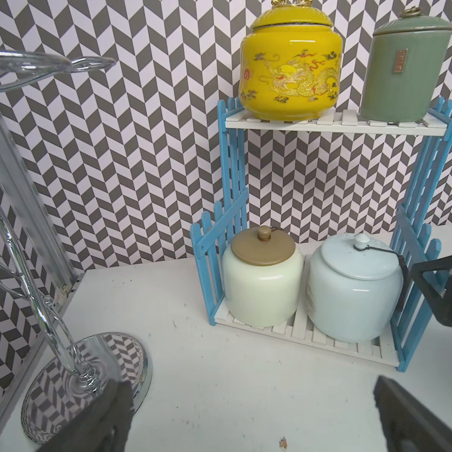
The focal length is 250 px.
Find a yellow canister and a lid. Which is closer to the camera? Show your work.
Yellow canister: pixel (292, 46), depth ~ 25.8 cm
Lid: pixel (262, 245), depth ~ 38.8 cm
Compare the depths: 25.8 < 38.8
Closer: yellow canister
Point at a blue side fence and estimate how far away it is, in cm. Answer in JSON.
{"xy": [212, 236], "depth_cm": 37.6}
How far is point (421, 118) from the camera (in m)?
0.28
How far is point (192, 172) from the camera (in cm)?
51.3
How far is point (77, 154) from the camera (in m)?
0.47
